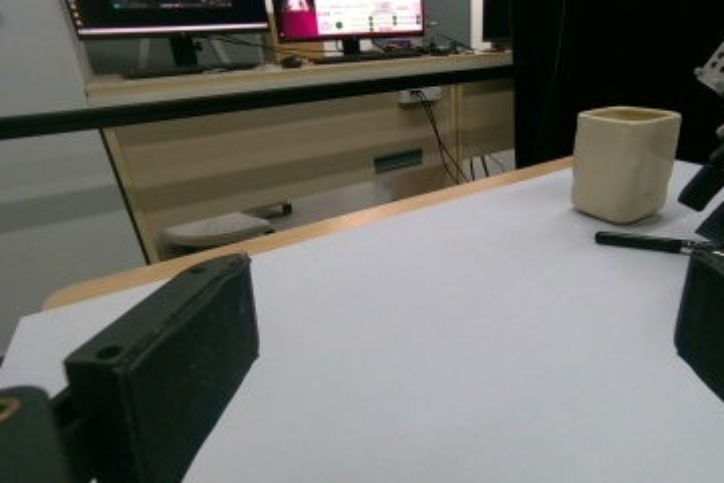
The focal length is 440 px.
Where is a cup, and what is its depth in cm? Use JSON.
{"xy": [626, 135], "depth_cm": 41.6}
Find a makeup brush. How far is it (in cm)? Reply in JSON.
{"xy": [612, 236], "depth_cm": 41.6}
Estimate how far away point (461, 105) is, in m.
1.72
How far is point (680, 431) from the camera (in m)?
0.22
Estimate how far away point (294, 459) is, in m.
0.22
